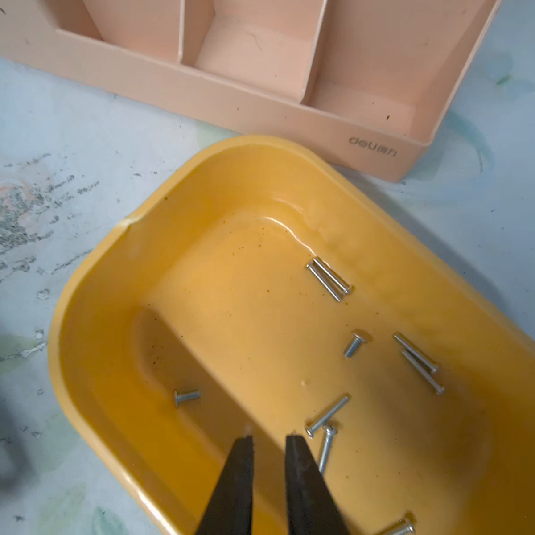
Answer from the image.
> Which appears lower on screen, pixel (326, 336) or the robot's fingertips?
the robot's fingertips
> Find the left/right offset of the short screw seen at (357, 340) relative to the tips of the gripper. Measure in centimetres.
right by 6.2 cm
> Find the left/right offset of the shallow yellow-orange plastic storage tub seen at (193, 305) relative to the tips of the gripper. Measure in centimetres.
left by 4.8 cm
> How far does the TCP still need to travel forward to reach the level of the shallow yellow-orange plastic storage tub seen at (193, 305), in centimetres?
11.2 cm
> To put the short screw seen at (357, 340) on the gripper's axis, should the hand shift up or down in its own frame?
down
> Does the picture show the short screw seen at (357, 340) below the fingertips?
no
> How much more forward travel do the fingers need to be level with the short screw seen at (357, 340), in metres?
0.099 m
